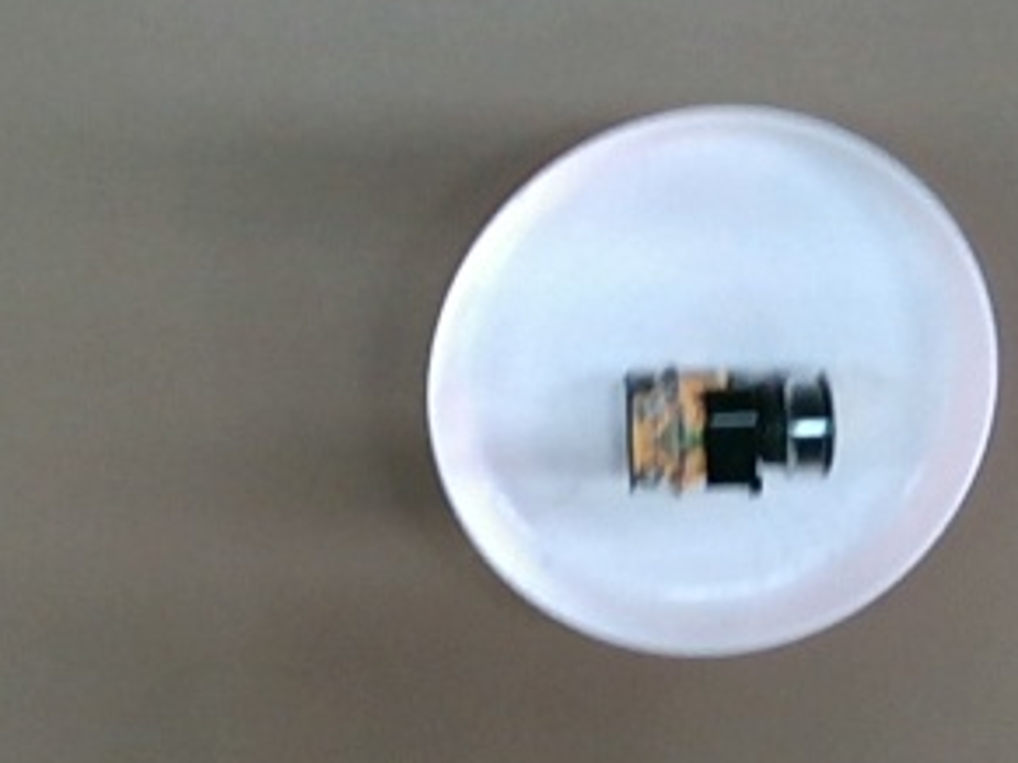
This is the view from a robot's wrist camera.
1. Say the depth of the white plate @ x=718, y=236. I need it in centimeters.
44.0
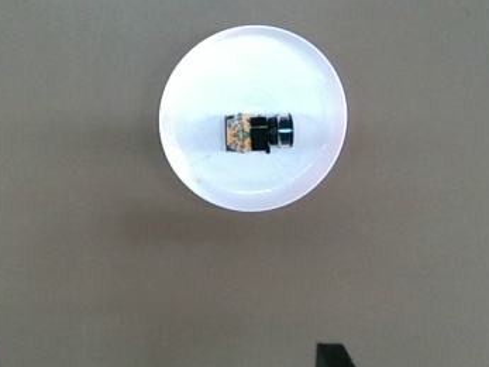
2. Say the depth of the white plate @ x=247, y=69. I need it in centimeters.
54.2
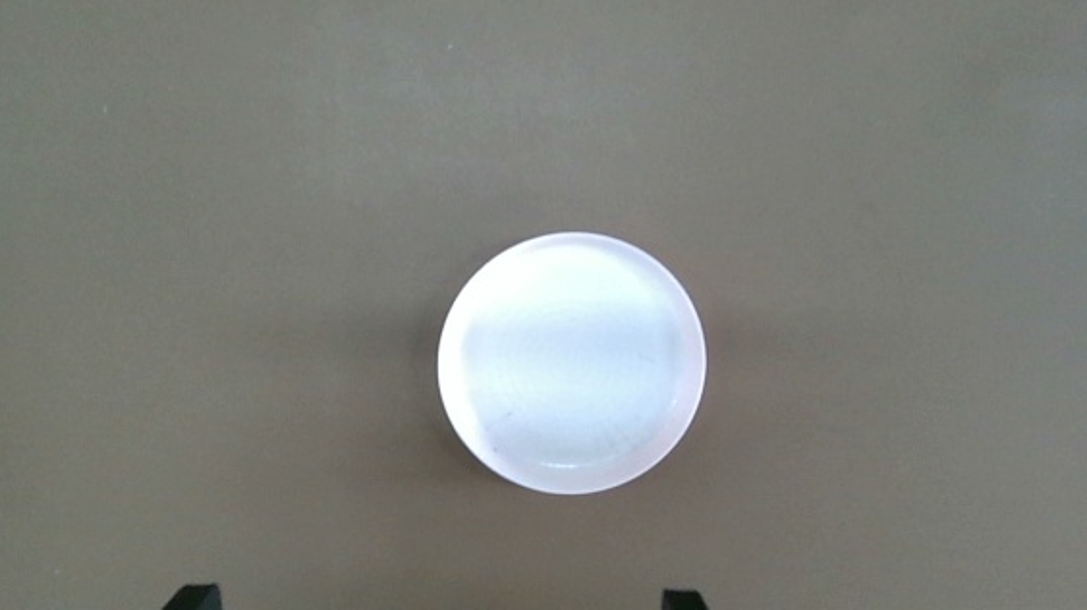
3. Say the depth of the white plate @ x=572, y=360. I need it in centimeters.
53.3
